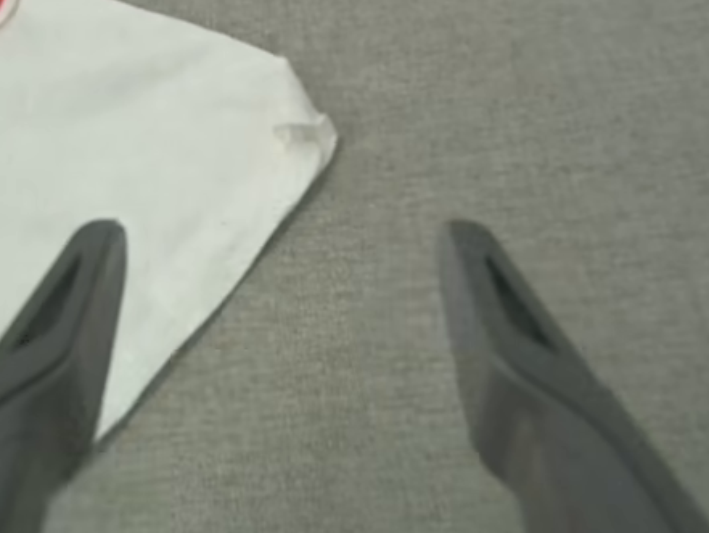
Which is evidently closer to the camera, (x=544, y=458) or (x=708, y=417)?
(x=544, y=458)

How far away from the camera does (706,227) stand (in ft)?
0.65

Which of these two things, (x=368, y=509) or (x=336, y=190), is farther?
(x=336, y=190)

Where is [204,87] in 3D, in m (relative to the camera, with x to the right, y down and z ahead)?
(-0.041, -0.049, 0.208)

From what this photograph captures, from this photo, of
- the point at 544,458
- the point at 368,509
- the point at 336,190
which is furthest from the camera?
the point at 336,190

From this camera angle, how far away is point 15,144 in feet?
0.67

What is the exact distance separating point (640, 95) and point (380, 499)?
123mm

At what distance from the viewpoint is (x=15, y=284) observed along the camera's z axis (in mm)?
190

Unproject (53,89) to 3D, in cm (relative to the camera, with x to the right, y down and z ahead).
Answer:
(-8.5, -5.0, 21.1)

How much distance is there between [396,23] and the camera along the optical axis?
223 mm

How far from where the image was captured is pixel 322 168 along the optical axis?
0.674ft

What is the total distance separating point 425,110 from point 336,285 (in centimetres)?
5.5

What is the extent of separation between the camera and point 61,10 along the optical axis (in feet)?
0.74

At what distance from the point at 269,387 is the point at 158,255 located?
0.140 feet

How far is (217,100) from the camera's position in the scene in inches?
8.13

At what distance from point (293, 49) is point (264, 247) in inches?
2.42

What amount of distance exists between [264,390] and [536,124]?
0.322 ft

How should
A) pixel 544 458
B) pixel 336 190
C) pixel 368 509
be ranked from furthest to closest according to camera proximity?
pixel 336 190, pixel 368 509, pixel 544 458

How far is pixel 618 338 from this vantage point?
0.619 ft

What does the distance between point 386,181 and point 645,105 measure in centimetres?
7.1

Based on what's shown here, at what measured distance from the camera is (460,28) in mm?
222

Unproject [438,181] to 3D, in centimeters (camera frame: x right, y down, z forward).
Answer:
(2.1, -2.2, 20.4)
